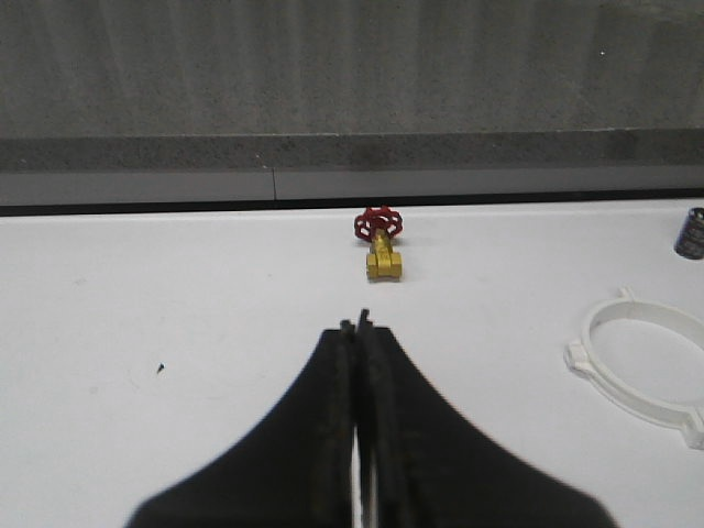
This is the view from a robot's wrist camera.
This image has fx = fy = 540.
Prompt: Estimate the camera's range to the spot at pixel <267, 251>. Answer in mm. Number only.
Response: 574

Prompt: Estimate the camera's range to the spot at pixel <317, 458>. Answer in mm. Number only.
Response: 70

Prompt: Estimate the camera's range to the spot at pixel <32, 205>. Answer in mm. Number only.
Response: 625

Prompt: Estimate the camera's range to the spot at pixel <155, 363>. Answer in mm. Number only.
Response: 451

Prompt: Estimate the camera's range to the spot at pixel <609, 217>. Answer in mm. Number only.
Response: 620

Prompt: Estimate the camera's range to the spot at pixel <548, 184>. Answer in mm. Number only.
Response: 634

